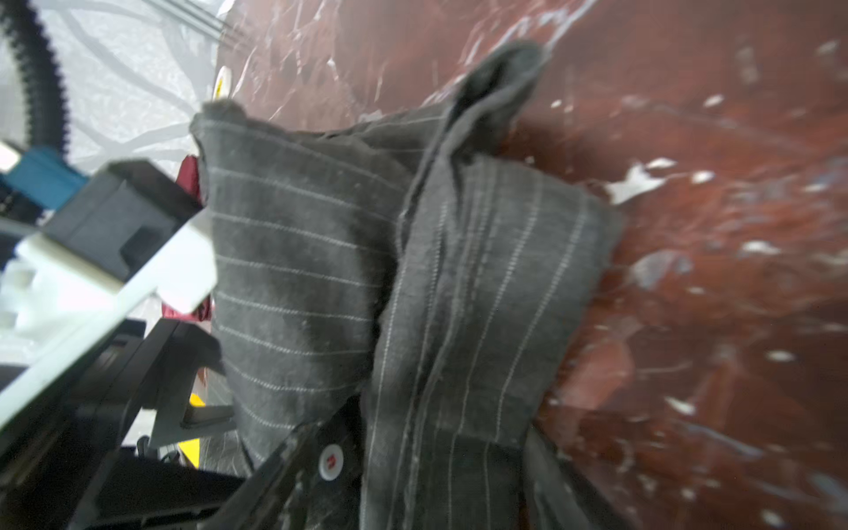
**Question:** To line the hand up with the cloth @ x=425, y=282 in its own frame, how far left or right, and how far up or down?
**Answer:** 0.004m right, 0.048m up

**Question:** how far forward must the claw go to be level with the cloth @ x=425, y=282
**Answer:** 0.008m

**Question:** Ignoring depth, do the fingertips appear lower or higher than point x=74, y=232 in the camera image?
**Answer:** lower

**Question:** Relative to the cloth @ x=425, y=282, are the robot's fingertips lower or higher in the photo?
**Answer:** lower

